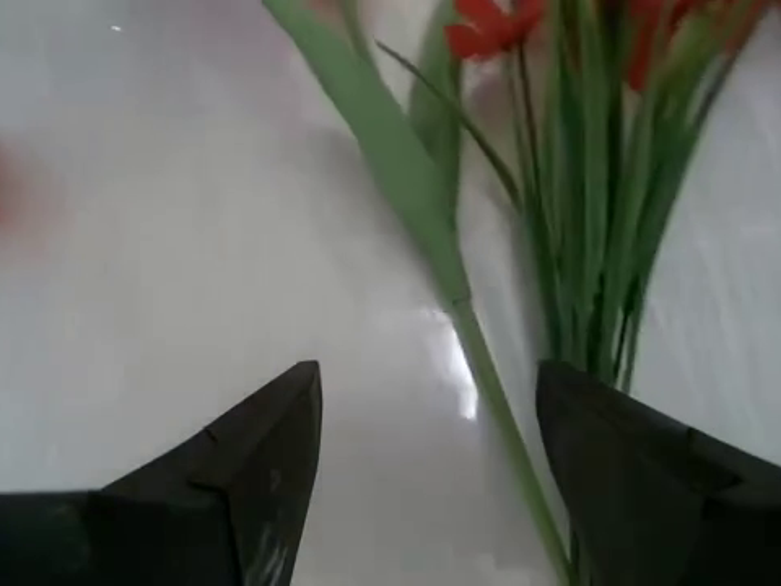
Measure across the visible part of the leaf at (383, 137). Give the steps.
Physical size ~ 1.7 cm
Edges: (361, 151), (409, 122)
Size in the image = sqrt((409 - 361)**2 + (151 - 122)**2) = 56 px
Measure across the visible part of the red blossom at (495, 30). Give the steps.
Physical size ~ 2.6 cm
Edges: (446, 30), (531, 30)
Size in the image = 531 - 446 = 85 px
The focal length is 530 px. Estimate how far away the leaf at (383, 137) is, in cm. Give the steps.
Distance from the camera = focal length * physical size / size in the image = 530 * 1.7 / 56 = 16.1 cm
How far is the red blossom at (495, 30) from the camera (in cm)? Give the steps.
Distance from the camera = focal length * physical size / size in the image = 530 * 2.6 / 85 = 16.2 cm
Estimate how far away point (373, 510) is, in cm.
14.4
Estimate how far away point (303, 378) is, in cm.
9.3
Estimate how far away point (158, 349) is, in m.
0.157
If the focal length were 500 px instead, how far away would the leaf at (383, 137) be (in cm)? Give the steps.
Distance from the camera = focal length * physical size / size in the image = 500 * 1.7 / 56 = 15.2 cm
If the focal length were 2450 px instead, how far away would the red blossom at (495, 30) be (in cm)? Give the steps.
Distance from the camera = focal length * physical size / size in the image = 2450 * 2.6 / 85 = 74.9 cm
